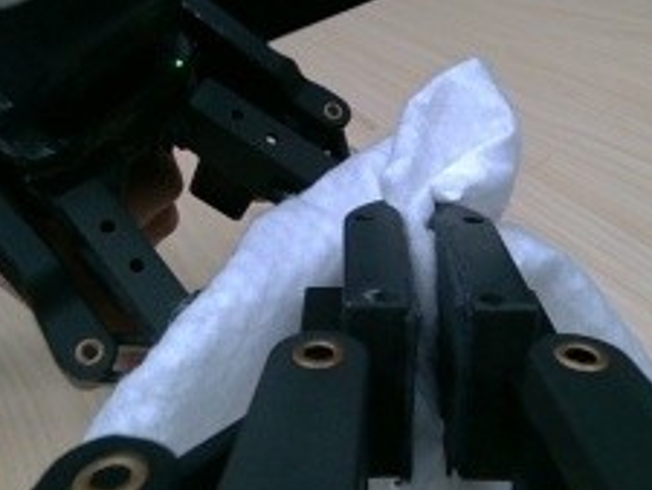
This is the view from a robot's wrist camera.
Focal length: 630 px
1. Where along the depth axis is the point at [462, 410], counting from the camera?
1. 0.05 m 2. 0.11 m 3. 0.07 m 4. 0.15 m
3.
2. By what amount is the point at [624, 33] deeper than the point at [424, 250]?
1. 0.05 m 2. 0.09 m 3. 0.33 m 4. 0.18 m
3.
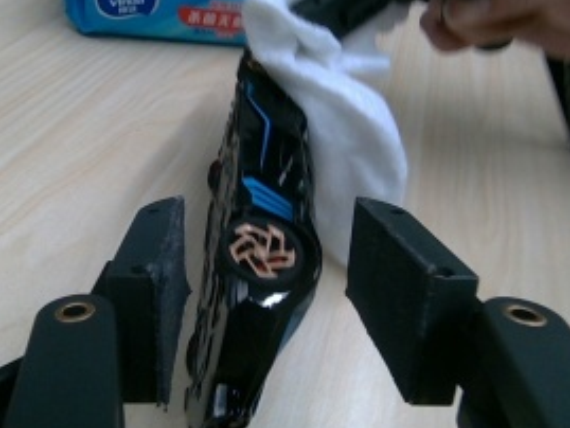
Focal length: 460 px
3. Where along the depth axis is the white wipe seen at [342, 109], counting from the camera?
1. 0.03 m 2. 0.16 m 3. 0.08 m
2.
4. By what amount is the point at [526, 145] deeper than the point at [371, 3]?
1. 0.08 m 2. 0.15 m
2.
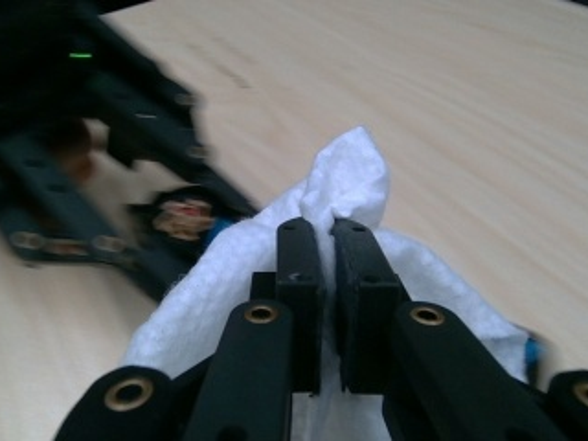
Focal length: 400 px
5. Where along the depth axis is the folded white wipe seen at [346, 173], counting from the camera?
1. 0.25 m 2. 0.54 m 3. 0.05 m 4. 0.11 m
4.
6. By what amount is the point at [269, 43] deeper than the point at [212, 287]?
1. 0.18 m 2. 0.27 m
2.
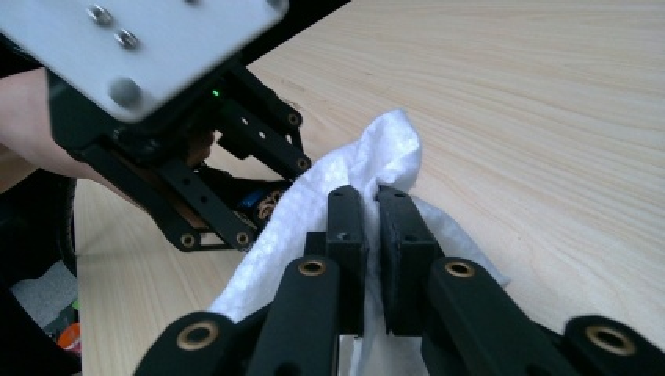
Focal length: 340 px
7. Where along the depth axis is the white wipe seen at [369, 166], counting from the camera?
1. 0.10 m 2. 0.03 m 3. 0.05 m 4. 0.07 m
1.
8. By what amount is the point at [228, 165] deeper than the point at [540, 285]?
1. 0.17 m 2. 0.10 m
1.
